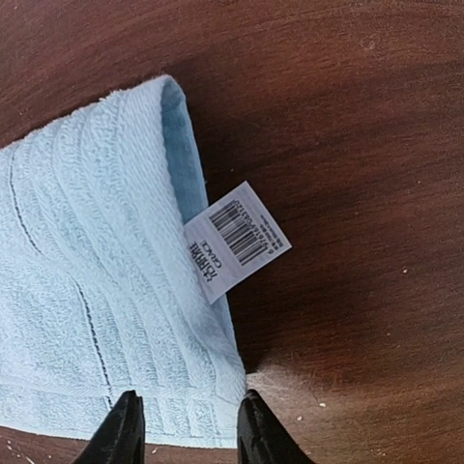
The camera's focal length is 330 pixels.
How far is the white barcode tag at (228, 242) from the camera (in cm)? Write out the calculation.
Actual size ≈ 2.9 cm
Endpoints: (206, 210), (251, 274)
Size in the image = √((251 - 206)² + (274 - 210)²) = 78 px
Depth = focal length × actual size / size in the image = 330 × 2.9 / 78 = 12.3 cm
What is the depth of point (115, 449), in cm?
6.2
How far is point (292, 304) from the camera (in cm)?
11.5
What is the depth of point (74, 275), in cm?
12.9
